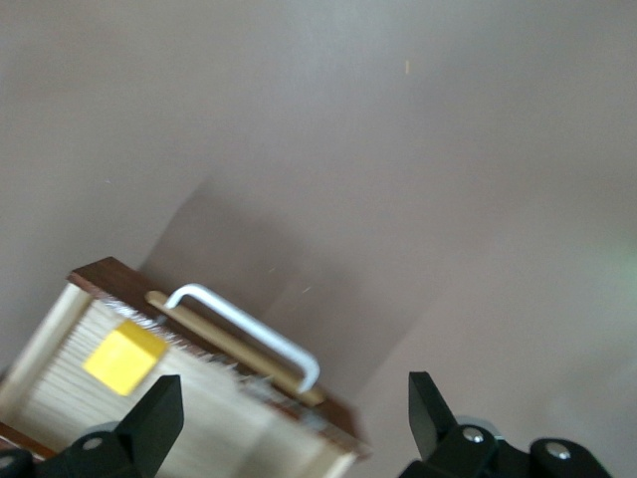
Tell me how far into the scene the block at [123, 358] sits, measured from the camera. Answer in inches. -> About 14.1 inches.
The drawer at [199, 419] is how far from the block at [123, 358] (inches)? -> About 4.9 inches apart.
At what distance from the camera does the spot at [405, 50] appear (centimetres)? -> Close to 47.0 centimetres.
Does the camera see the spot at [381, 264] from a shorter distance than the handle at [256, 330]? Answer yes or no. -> no
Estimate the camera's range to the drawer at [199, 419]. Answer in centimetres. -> Its depth is about 42.7 centimetres.
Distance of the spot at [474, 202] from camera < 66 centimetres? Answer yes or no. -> yes
